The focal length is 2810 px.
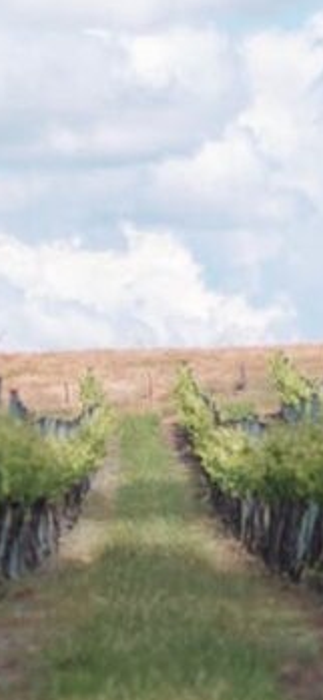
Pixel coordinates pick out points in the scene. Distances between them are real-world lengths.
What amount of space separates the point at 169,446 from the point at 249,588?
152ft

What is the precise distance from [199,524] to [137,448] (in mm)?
29544

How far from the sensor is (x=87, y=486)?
185 ft

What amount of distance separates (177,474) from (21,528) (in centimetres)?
3161

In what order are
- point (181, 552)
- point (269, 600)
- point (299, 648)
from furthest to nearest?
point (181, 552)
point (269, 600)
point (299, 648)

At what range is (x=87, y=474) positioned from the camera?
5295 centimetres

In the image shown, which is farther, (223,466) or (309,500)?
(223,466)

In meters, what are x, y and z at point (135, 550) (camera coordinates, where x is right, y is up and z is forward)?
(-0.35, -2.70, 37.81)

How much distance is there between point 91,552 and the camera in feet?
128

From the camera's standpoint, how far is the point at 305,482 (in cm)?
2956

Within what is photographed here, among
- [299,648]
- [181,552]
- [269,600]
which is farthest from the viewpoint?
[181,552]

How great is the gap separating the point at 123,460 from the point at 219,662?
5212 cm

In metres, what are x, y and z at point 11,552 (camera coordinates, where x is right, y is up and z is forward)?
(-1.79, -2.42, 33.50)

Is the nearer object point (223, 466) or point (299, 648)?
point (299, 648)

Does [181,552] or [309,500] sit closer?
[309,500]

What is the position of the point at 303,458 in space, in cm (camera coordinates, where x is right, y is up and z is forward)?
(153, -117, 3028)

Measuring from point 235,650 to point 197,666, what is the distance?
4.98 ft

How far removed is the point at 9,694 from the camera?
66.8 feet

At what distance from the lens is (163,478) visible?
6426 cm

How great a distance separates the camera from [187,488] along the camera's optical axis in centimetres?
6057

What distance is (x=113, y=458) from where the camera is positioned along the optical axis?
73.7 metres

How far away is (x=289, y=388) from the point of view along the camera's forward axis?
7957 cm

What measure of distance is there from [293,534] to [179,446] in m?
43.2
